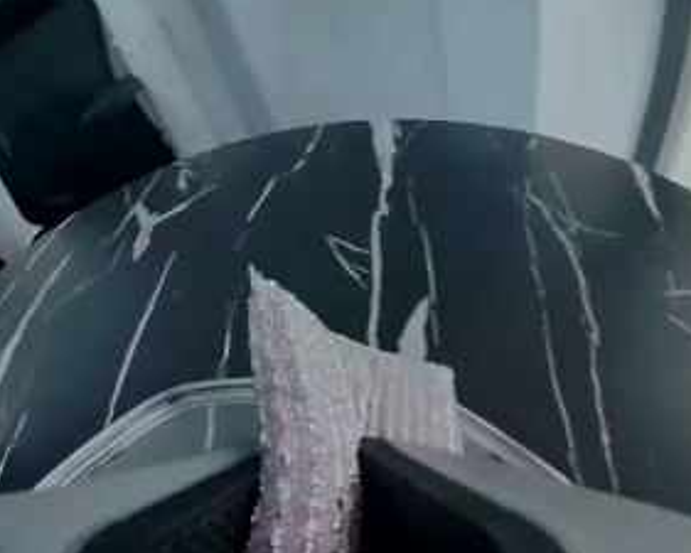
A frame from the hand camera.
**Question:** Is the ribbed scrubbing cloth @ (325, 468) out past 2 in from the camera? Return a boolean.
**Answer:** true

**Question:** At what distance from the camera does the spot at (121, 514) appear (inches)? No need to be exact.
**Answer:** 2 in

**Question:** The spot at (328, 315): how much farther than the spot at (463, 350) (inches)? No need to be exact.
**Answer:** 1 in

